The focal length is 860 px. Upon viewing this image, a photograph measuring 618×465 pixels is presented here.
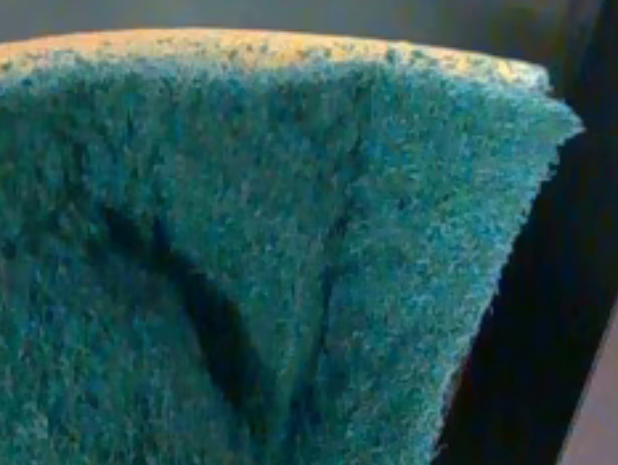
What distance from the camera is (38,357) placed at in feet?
0.28

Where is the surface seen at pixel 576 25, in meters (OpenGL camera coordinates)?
(0.061, 0.047, -0.211)

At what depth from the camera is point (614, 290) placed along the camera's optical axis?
0.543 ft

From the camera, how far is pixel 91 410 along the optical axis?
0.285 ft

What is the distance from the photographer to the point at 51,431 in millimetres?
85

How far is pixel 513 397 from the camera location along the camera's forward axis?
0.17 meters

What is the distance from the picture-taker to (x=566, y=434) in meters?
0.16

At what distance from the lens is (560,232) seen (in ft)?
0.61

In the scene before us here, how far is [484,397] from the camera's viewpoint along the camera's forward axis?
18.1cm

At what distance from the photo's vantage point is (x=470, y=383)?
185 millimetres
